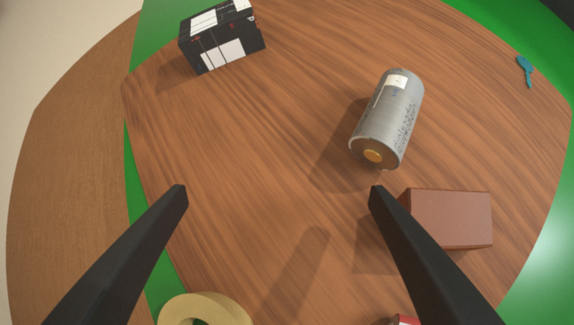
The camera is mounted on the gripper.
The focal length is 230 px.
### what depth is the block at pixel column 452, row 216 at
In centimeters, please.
About 9.5 centimeters from the camera.

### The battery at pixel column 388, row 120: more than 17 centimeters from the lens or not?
no

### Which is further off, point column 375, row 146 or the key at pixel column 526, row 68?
The key at pixel column 526, row 68.

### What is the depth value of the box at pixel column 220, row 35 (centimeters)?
Somewhere near 18.1 centimeters.

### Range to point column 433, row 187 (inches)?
Estimated at 5.0 inches.

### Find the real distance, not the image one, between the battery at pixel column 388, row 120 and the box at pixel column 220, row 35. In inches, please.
Best guess: 6.3 inches.

